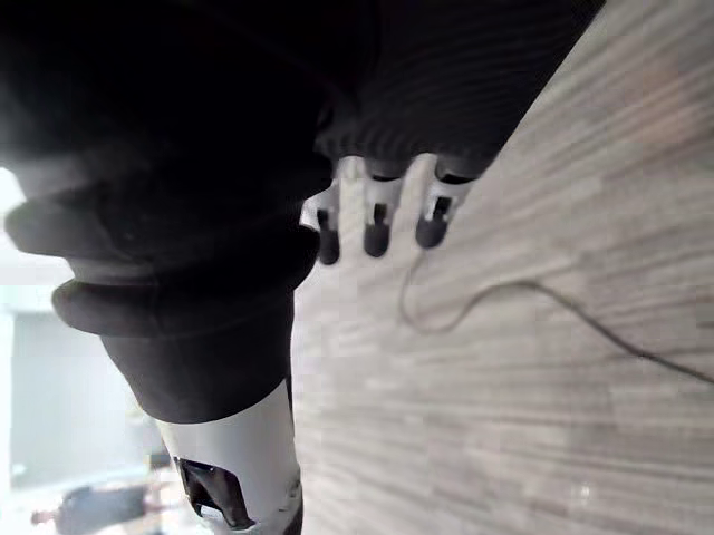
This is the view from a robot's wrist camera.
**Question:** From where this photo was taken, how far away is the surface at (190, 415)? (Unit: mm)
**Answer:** 80 mm

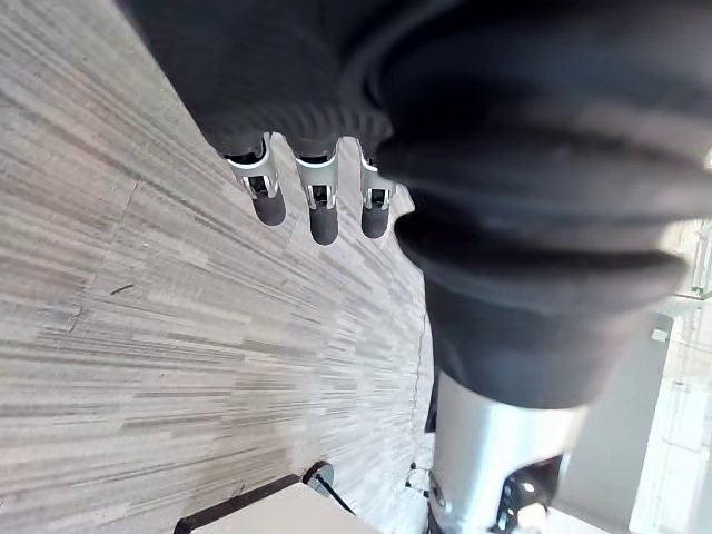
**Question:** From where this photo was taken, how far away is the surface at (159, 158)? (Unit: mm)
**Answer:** 556 mm

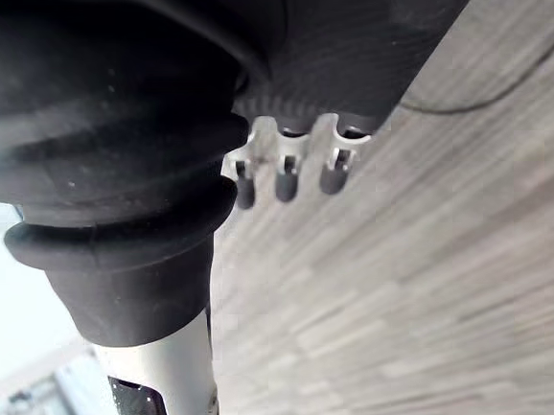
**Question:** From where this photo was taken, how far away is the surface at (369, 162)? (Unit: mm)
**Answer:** 533 mm

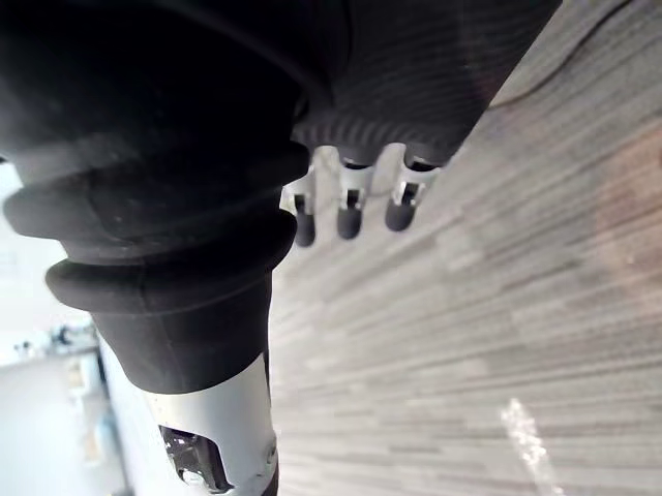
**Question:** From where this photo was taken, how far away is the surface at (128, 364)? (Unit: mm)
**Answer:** 81 mm

